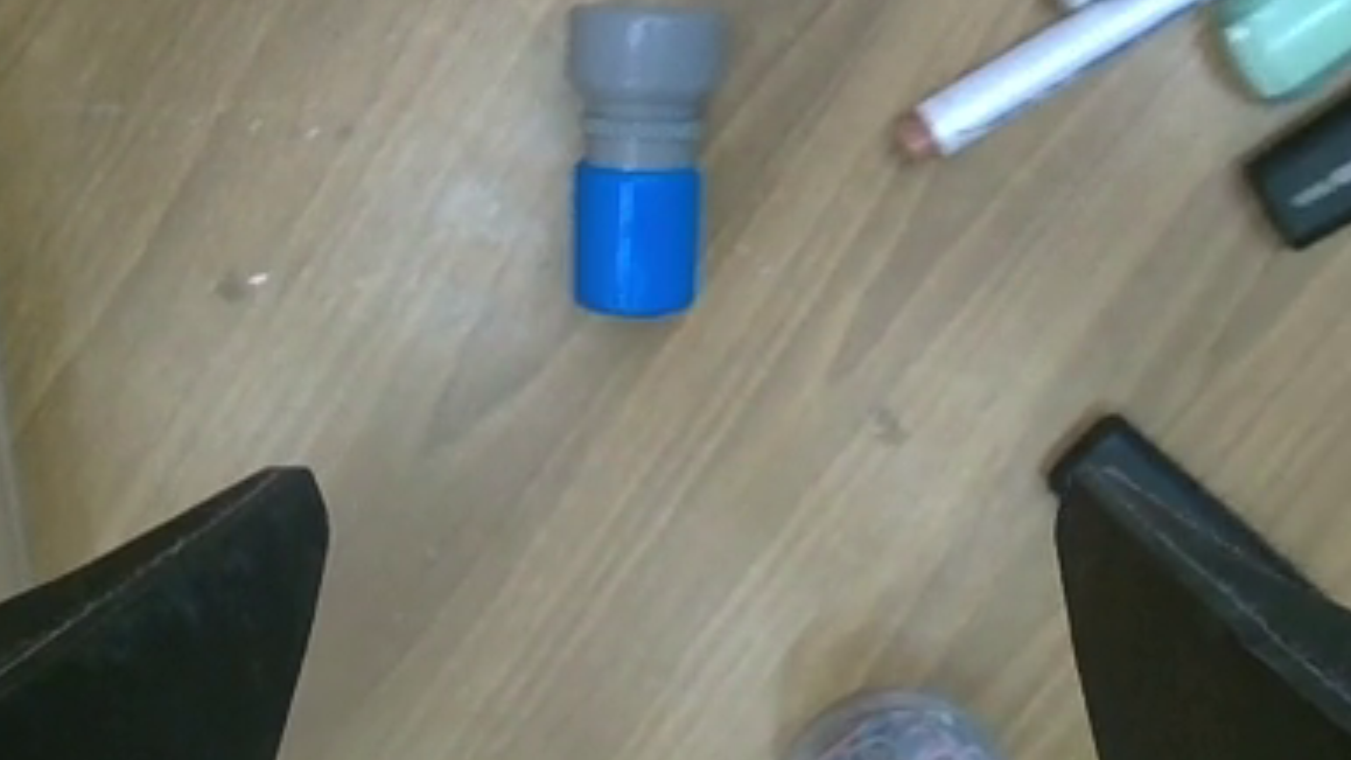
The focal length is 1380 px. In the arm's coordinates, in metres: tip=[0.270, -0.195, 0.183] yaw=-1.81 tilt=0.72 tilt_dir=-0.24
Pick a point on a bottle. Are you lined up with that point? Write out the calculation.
Bottle: at (1331, 5)
Where the gripper would land if lowered straight down: (717, 275)
Error right in the image ≈ 0.134 m
Error up in the image ≈ 0.060 m
Image right, in the arm's axes = (cos(yaw), sin(yaw)) = (cos(-1.81), sin(-1.81)) = (-0.237, -0.972)
Image up, in the arm's axes = (-sin(yaw), cos(yaw)) = (0.972, -0.237)
Move = error right × image right + error up × image up = 0.134 × (-0.237, -0.972) + 0.060 × (0.972, -0.237) = (0.027, -0.144) m
New position = tip + move = (0.270, -0.195) + (0.027, -0.144) = (0.297, -0.339) m
Distance to move = √(0.027² + (-0.144)²) = 0.147 m
Lined up (within 0.02 m)? 0.147 ≥ 0.02, so no
